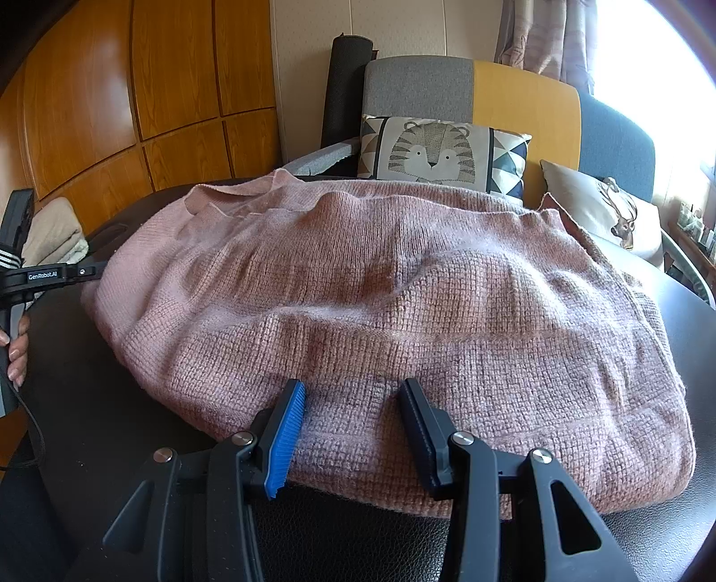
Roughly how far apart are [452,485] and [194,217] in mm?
323

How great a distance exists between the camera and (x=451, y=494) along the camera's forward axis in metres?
0.062

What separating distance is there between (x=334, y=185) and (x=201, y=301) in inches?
6.69

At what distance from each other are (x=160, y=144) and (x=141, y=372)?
0.918 metres

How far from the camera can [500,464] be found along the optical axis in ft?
0.217

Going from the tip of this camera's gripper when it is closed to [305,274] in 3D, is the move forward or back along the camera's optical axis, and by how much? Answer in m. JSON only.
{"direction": "forward", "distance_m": 0.038}

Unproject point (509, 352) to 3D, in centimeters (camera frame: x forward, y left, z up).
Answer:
(11.6, -7.6, -2.0)

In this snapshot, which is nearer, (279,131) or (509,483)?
(509,483)

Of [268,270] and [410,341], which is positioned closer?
[410,341]

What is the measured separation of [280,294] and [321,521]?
0.410 ft

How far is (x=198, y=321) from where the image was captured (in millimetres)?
147

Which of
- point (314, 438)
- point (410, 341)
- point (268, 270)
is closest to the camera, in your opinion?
point (314, 438)

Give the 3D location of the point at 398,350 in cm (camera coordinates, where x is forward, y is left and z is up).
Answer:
(12.3, -2.1, -1.9)

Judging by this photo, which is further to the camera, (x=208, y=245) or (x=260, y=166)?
(x=260, y=166)

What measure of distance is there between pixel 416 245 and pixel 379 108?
2.795 feet

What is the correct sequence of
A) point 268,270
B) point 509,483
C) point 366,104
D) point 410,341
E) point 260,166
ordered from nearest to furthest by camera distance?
point 509,483 < point 410,341 < point 268,270 < point 366,104 < point 260,166

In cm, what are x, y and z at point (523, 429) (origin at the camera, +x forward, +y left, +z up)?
(9.2, -7.2, -5.1)

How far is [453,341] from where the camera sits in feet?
0.404

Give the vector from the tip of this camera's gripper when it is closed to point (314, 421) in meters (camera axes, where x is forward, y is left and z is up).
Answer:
(-0.021, 0.017, -0.010)

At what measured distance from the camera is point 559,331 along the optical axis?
0.376 ft

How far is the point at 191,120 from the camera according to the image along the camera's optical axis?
67.9 centimetres

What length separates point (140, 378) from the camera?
0.122 meters

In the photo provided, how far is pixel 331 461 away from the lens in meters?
0.094

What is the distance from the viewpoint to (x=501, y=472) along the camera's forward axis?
6.3 centimetres

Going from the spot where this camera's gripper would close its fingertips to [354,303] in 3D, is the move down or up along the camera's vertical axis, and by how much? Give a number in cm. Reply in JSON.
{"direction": "up", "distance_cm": 4.0}

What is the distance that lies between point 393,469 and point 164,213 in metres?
0.312

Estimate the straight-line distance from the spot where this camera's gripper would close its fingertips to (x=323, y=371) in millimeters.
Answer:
18
